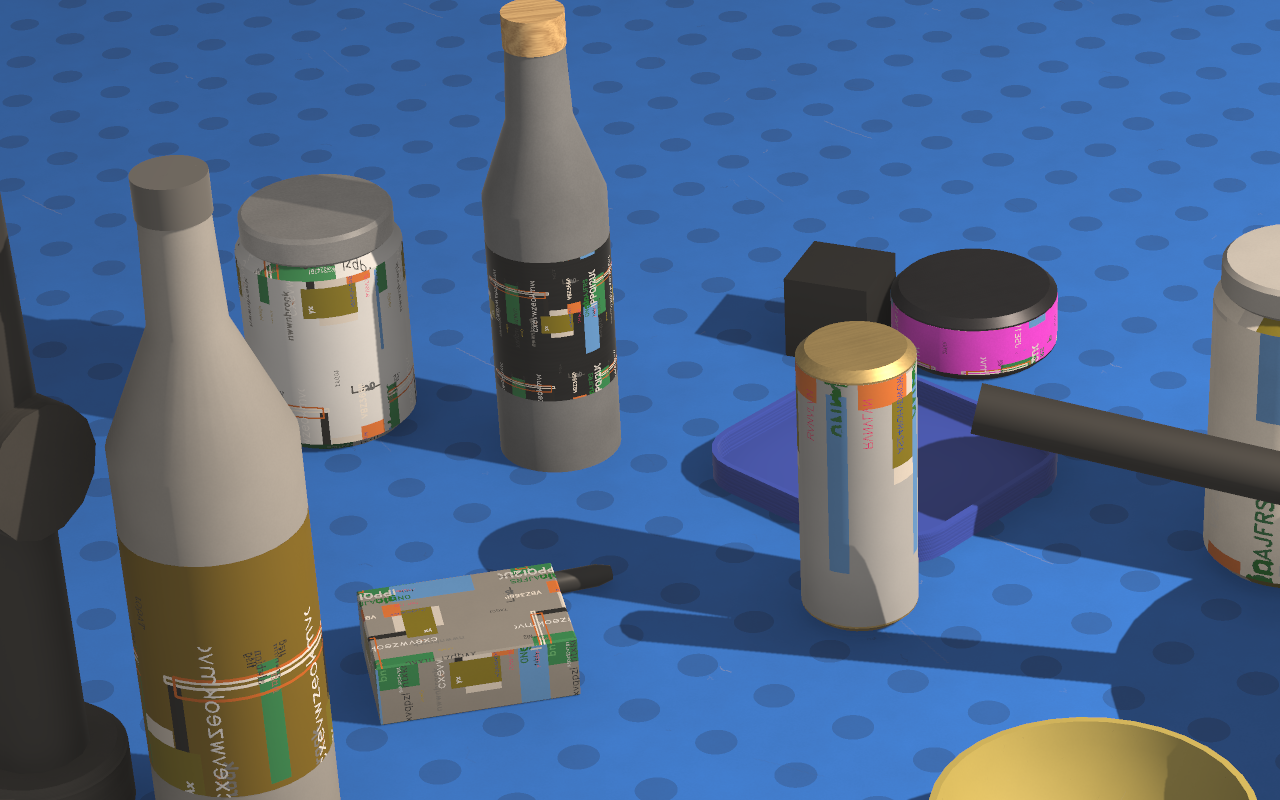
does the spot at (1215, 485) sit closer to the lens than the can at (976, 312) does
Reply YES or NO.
YES

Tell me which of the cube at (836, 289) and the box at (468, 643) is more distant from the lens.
cube

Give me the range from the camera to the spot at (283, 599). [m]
1.33

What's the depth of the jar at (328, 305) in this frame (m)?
1.64

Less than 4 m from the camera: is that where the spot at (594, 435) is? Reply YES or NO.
YES

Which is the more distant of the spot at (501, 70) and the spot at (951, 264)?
spot at (501, 70)

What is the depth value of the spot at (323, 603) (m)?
1.56

